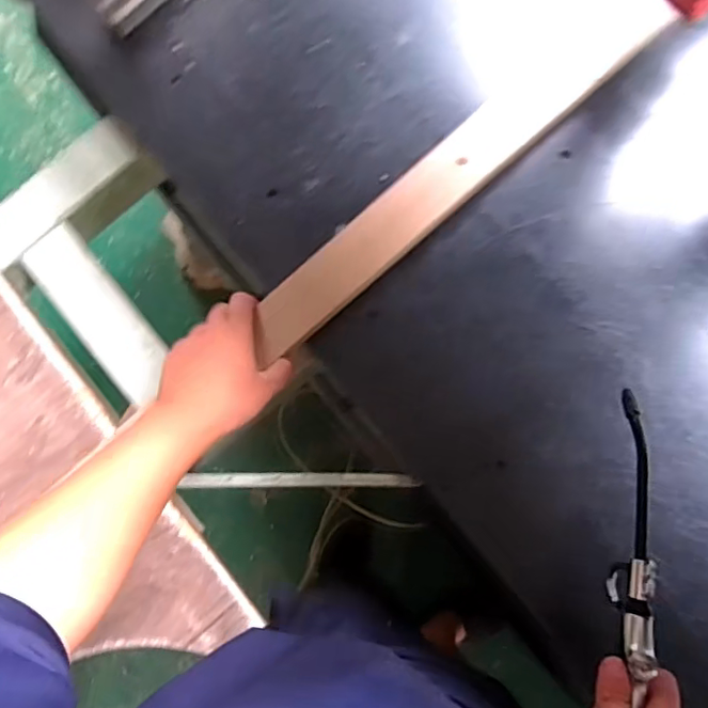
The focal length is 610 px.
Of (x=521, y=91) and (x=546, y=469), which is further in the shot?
(x=521, y=91)

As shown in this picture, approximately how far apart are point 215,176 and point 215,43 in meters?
0.130

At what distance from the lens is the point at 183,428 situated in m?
0.437

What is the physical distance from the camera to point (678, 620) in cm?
50.0

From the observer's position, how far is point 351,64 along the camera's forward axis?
619 millimetres

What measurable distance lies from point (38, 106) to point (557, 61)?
1300mm

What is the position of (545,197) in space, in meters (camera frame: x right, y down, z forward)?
(0.171, -0.135, 0.591)

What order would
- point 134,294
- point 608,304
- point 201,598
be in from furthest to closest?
1. point 134,294
2. point 608,304
3. point 201,598

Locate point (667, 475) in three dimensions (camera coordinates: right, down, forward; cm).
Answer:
(26.5, 10.7, 52.1)

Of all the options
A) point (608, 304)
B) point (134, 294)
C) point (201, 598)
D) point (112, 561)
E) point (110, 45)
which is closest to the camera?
point (112, 561)

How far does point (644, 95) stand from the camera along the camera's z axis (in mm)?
611

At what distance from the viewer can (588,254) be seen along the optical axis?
58.5 centimetres

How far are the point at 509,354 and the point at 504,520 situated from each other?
0.148 meters

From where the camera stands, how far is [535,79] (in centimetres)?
60.0

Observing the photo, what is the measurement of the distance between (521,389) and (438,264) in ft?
0.440

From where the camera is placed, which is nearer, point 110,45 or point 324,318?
point 324,318

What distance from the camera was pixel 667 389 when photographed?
0.539 m

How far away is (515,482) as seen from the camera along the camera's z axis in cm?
53.3

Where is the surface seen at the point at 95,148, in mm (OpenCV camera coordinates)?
(-263, -201, 638)

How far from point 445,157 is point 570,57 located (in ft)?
0.477

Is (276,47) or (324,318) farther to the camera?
(276,47)

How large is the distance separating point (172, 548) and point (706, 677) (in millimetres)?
471

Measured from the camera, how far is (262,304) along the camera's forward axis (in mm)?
551
